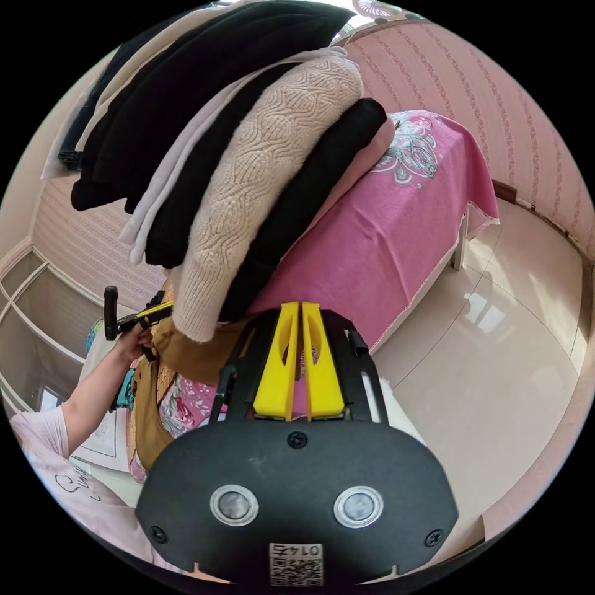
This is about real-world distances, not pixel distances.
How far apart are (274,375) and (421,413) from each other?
1.704 feet

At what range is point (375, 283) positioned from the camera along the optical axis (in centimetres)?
18.8

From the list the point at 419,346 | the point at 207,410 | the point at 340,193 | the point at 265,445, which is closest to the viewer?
the point at 265,445

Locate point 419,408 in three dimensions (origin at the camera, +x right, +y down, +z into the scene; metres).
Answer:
(0.332, 0.291, 0.356)

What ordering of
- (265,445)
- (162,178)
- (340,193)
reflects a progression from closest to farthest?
(265,445) → (162,178) → (340,193)

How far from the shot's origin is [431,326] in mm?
428

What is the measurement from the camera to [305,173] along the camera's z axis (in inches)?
3.99

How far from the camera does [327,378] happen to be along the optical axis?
0.223 feet

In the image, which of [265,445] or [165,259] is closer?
[265,445]

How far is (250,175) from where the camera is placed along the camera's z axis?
0.077 metres

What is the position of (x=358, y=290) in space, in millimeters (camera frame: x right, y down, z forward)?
(64, -13, 180)

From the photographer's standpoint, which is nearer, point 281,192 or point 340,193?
point 281,192

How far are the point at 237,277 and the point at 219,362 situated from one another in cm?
11.5

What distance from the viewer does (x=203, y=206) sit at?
8.7cm

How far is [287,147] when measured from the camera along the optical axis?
0.080 m

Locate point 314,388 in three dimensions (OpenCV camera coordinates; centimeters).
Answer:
(0.6, 3.4, 6.4)

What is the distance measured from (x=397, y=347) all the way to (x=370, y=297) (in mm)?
370

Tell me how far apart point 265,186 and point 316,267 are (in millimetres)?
88

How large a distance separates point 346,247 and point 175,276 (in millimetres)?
154

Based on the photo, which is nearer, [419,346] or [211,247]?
[211,247]

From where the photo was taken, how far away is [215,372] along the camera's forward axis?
0.585 feet

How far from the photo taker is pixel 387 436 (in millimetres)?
41

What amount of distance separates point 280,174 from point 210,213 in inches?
1.91
